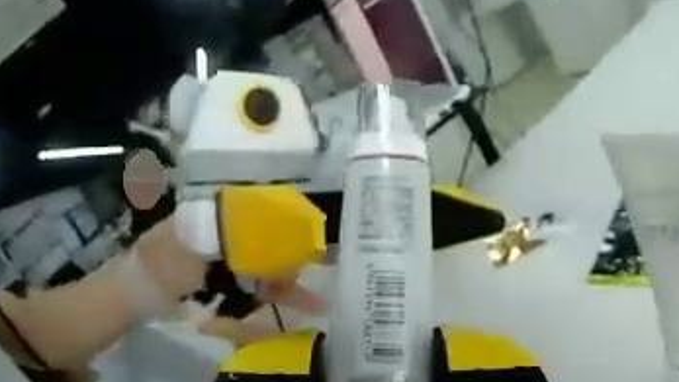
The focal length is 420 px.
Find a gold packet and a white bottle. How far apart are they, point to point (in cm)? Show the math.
Gold packet: pixel (517, 241), depth ≈ 44.4 cm
White bottle: pixel (384, 265), depth ≈ 11.1 cm
Offset in the image plane ≈ 16.8 cm
Depth offset = 44.4 - 11.1 = 33.3 cm
Distance = √(offset in the image plane² + depth offset²) = √(16.8² + 33.3²) = 37.3 cm
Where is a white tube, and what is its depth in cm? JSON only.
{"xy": [674, 255], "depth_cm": 14.7}
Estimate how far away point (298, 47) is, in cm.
475.5
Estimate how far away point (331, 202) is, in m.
0.202
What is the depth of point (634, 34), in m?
0.812
